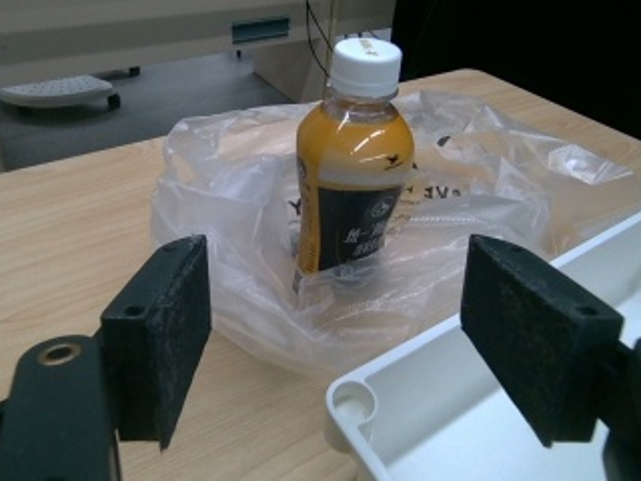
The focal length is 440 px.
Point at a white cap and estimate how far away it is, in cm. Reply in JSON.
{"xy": [369, 57], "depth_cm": 17.9}
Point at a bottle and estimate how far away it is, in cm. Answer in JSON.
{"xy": [353, 135], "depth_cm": 19.3}
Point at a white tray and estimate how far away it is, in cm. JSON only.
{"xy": [423, 417], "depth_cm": 21.7}
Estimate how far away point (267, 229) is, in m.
0.231
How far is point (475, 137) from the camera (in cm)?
33.7
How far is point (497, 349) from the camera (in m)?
0.088
